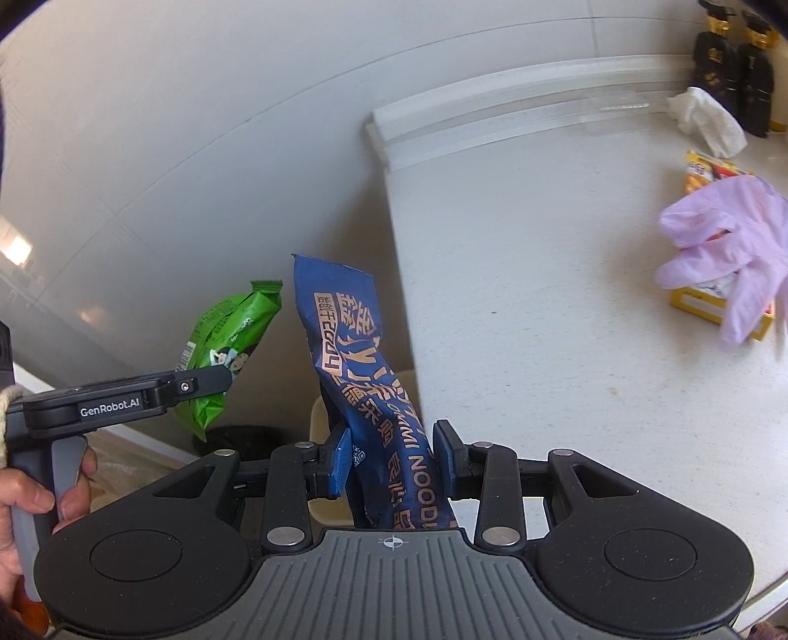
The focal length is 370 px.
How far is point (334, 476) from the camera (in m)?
0.092
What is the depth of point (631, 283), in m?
0.200
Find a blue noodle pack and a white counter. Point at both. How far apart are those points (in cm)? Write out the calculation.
Blue noodle pack: at (364, 364), depth ≈ 13.1 cm
White counter: at (541, 320), depth ≈ 21.2 cm
Offset in the image plane ≈ 10.3 cm
Depth offset = 21.2 - 13.1 = 8.1 cm
Total distance = sqrt(offset in the image plane^2 + depth offset^2) = sqrt(10.3^2 + 8.1^2) = 13.1 cm
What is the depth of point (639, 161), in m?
0.245
